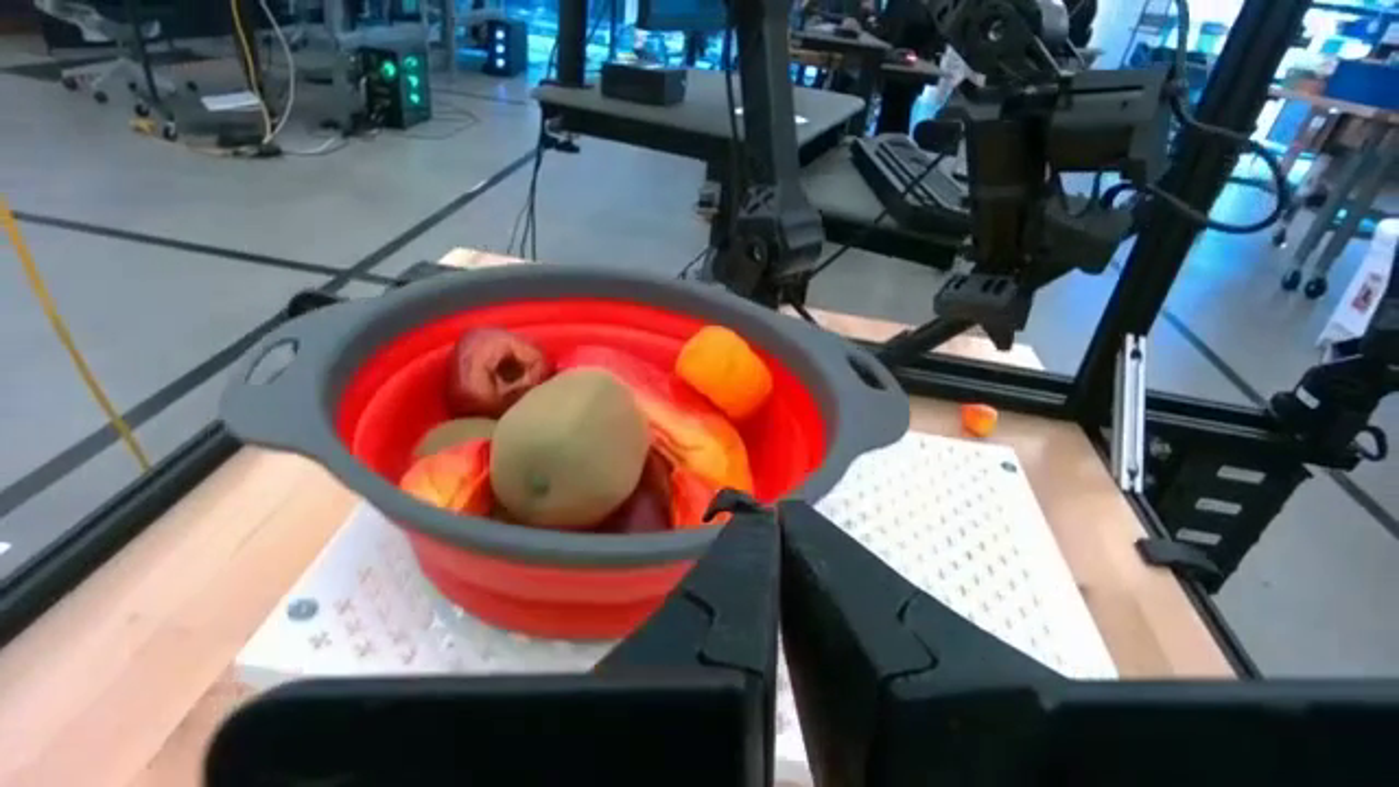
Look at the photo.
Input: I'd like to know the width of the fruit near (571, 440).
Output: 2.3 inches.
